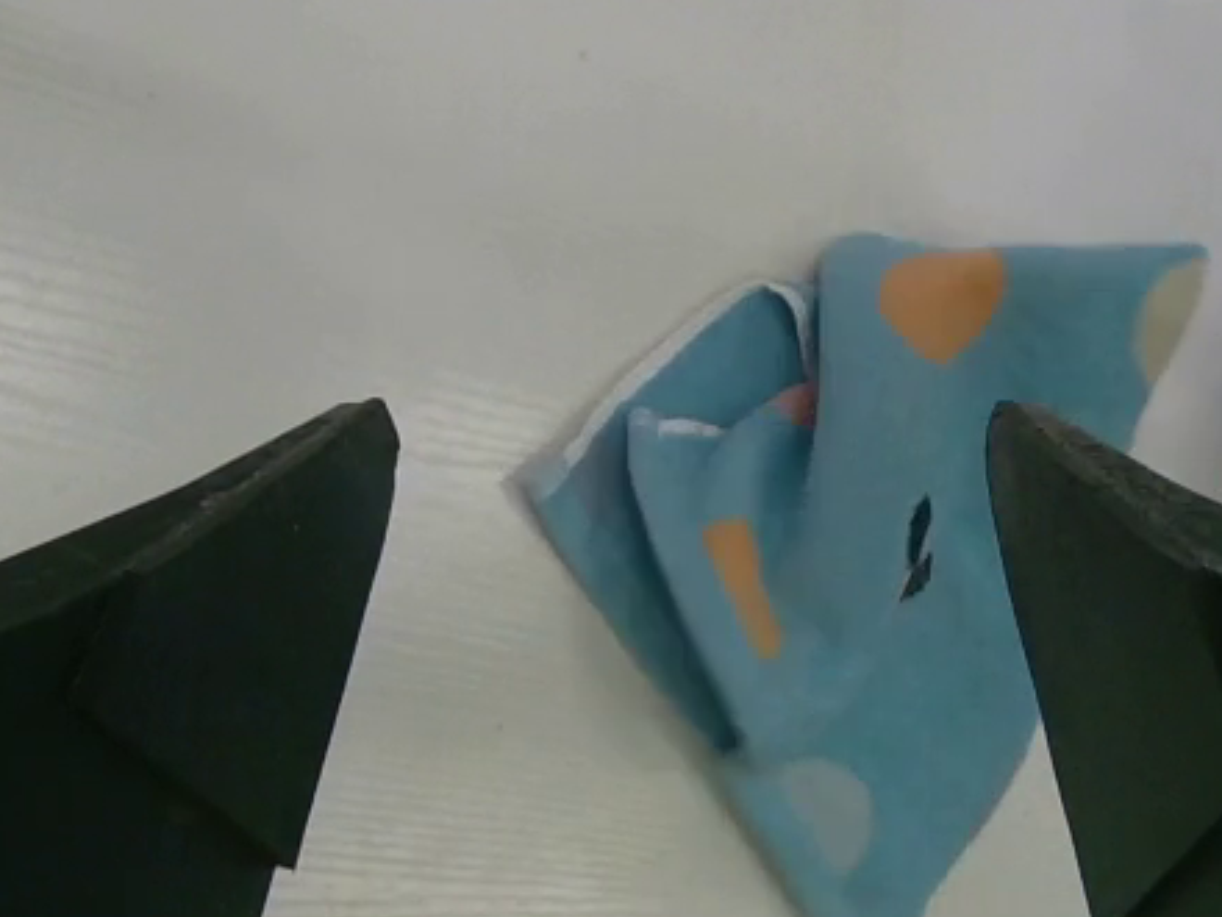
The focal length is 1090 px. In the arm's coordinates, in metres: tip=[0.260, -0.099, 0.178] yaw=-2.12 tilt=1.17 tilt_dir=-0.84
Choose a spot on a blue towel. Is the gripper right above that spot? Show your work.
Blue towel: at (906, 543)
Spot straight below the gripper: (344, 472)
Offset right in the image ≈ 0.186 m
Offset up in the image ≈ -0.022 m
Image right, in the arm's axes = (cos(yaw), sin(yaw)) = (cos(-2.12), sin(-2.12)) = (-0.522, -0.853)
Image up, in the arm's axes = (-sin(yaw), cos(yaw)) = (0.853, -0.522)
Move = offset right × image right + offset up × image up = 0.186 × (-0.522, -0.853) + (-0.022) × (0.853, -0.522) = (-0.116, -0.147) m
New position = tip + move = (0.260, -0.099) + (-0.116, -0.147) = (0.144, -0.246) m
Length of the move = √((-0.116)² + (-0.147)²) = 0.187 m
Lined up (within 0.02 m)? 0.187 ≥ 0.02, so no
